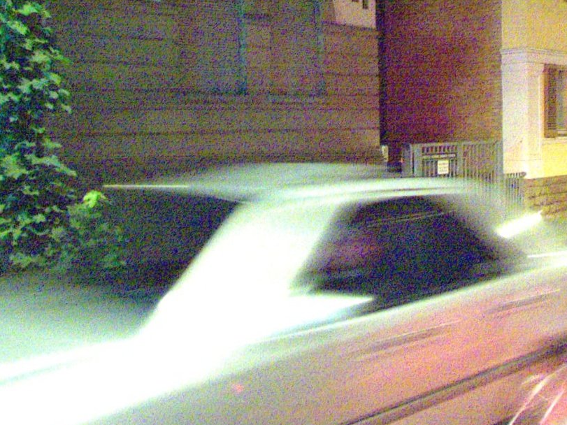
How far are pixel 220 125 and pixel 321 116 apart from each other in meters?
1.90

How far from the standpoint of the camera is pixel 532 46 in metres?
14.4

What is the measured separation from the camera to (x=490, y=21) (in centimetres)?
1509

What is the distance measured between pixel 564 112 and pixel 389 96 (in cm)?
413

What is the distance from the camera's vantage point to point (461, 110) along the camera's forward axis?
15879mm

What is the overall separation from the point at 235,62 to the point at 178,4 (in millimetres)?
1268

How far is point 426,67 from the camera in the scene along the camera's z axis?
54.1 feet

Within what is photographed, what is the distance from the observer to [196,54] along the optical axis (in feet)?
30.0

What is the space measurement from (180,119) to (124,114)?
827 millimetres

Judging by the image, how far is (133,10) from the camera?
27.3ft

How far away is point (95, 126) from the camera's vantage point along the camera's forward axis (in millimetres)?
8103

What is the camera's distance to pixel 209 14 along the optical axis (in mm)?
9249

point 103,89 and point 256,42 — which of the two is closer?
point 103,89

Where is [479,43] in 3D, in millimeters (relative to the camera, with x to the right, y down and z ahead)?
(4386, -3634, 15352)

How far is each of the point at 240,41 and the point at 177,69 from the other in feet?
4.00

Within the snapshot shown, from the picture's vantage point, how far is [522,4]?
1450 cm

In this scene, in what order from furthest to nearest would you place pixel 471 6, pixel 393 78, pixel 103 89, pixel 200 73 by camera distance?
1. pixel 393 78
2. pixel 471 6
3. pixel 200 73
4. pixel 103 89

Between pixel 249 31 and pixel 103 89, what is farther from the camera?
pixel 249 31

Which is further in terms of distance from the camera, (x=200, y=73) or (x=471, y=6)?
(x=471, y=6)

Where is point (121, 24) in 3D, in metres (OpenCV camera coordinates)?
(-1.96, -2.19, 8.22)

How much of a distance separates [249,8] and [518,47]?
7506mm

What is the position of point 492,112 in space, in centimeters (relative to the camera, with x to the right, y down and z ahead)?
(462, -215, 1533)

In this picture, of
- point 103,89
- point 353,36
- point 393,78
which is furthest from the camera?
point 393,78
